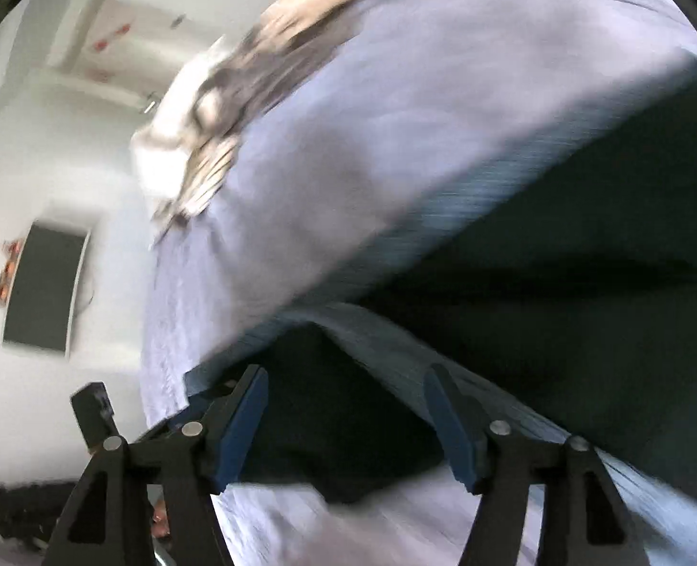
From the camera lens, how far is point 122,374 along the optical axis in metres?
1.076

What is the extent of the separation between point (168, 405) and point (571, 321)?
713mm

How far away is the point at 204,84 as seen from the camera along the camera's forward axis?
0.483 metres

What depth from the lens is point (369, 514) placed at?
18.4cm

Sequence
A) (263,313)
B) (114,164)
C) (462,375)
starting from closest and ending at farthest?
1. (462,375)
2. (263,313)
3. (114,164)

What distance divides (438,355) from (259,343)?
0.212 m

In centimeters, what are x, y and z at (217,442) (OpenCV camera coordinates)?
(-3.6, 4.4, 6.7)

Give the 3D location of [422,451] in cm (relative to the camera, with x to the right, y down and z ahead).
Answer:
(5.2, 11.6, 17.5)

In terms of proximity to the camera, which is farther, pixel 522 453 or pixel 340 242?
pixel 340 242

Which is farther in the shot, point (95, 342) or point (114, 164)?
point (114, 164)

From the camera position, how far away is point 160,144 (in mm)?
559

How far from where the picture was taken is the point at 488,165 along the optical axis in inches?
7.27

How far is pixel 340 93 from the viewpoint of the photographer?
326 millimetres

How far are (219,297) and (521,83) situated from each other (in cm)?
45.8

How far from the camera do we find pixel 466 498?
144 mm

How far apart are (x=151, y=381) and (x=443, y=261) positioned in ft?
2.455

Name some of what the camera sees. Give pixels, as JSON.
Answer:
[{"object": "blue striped band", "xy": [397, 361]}, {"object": "dark wall screen", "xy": [44, 289]}]

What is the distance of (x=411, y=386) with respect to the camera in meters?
0.187
